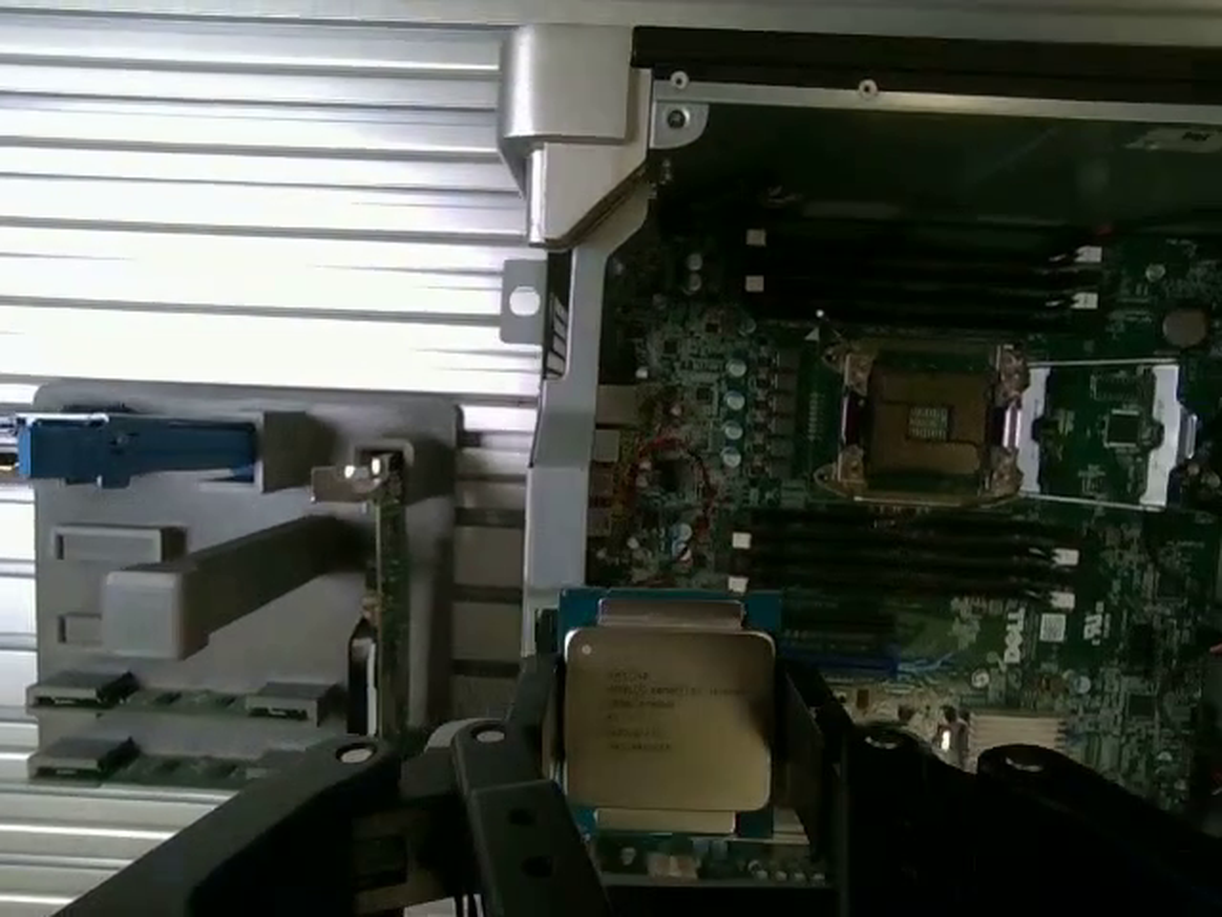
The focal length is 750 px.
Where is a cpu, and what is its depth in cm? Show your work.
Position in the image: (667, 719)
Edges: (665, 834), (670, 592)
Size in the image = √((670 - 665)² + (834 - 592)²) = 242 px
Real size ≈ 4.4 cm
Depth = focal length · real size / size in the image = 750 · 4.4 / 242 = 13.6 cm
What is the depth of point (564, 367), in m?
0.23
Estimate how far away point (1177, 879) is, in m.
0.07
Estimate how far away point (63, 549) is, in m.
0.37
